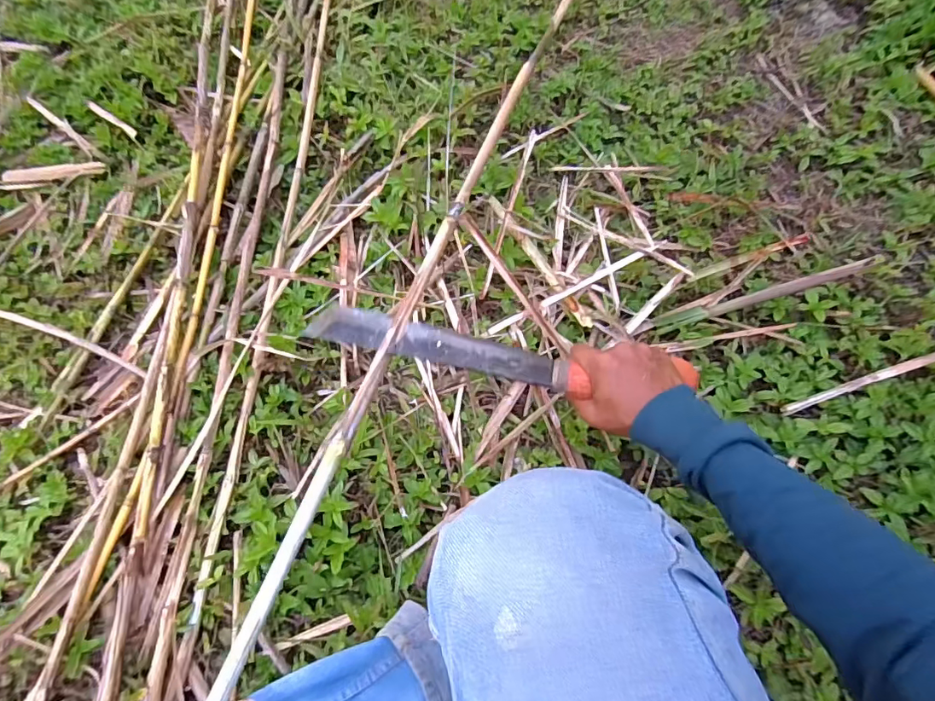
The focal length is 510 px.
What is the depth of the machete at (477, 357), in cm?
49.9
